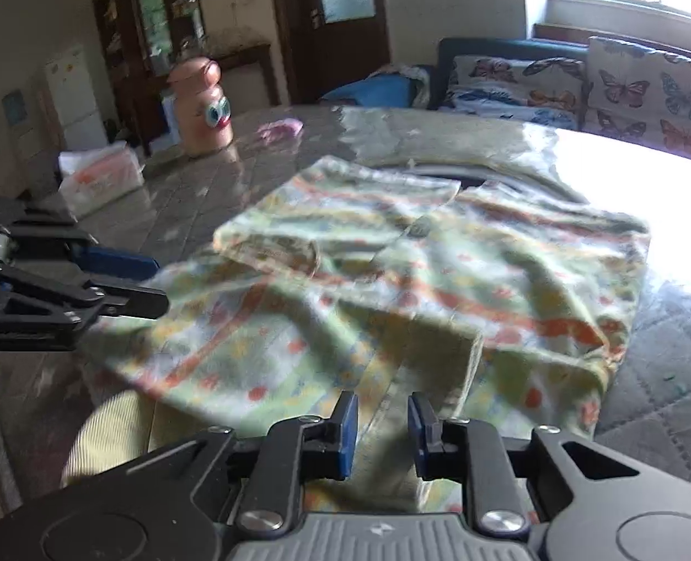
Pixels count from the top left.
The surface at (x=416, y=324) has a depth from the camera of 203 mm.
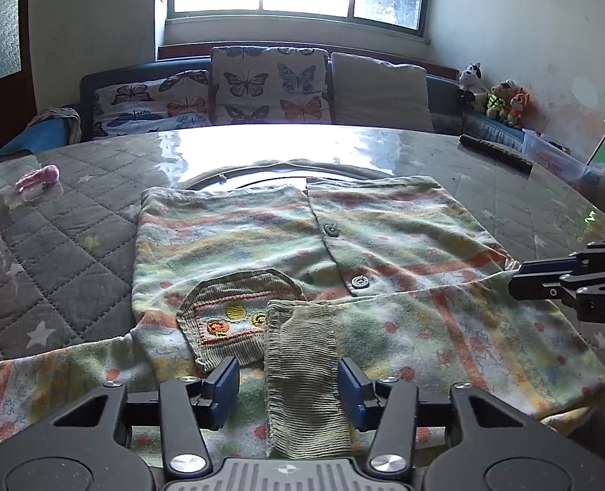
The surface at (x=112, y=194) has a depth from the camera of 337 mm.
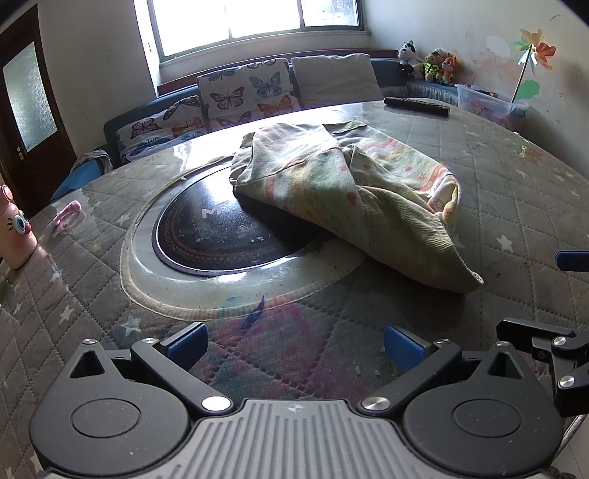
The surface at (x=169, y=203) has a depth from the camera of 337 mm.
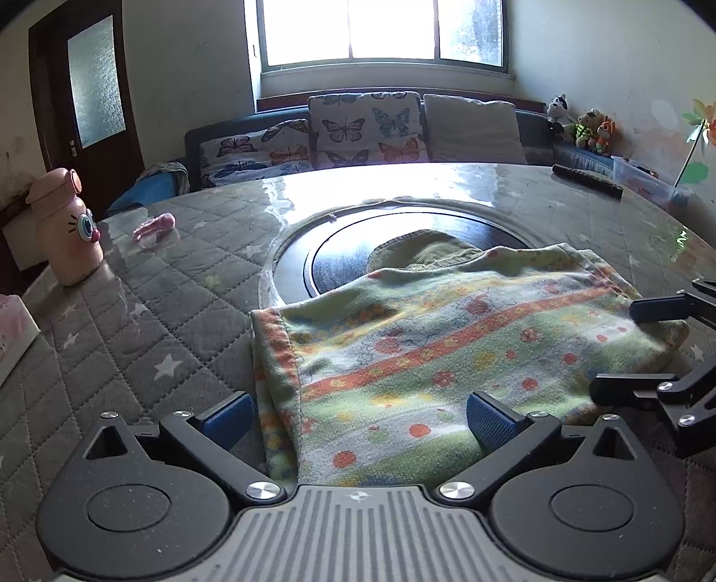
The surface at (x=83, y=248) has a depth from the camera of 311 mm.
